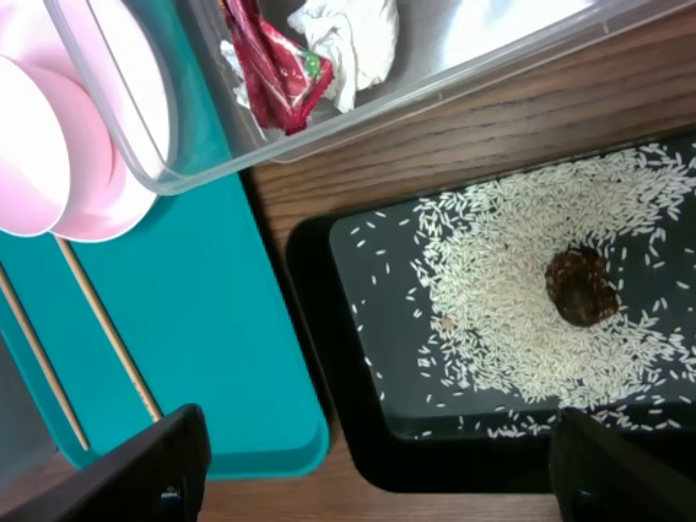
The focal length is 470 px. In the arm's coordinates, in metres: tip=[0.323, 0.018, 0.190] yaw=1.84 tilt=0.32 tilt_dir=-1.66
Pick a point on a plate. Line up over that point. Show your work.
Plate: at (6, 26)
Going straight down, the gripper lands at: (479, 218)
Offset right in the picture ≈ -0.332 m
Offset up in the picture ≈ 0.113 m
Picture right, in the arm's axes = (cos(yaw), sin(yaw)) = (cos(1.84), sin(1.84)) = (-0.266, 0.964)
Picture up, in the arm's axes = (-sin(yaw), cos(yaw)) = (-0.964, -0.266)
Move = offset right · picture right + offset up · picture up = -0.332 · (-0.266, 0.964) + 0.113 · (-0.964, -0.266) = (-0.021, -0.350) m
Target = tip + move = (0.323, 0.018) + (-0.021, -0.350) = (0.302, -0.332) m
Distance to move = √((-0.021)² + (-0.350)²) = 0.351 m
Lined up before the move (within 0.02 m)? 0.351 ≥ 0.02, so no
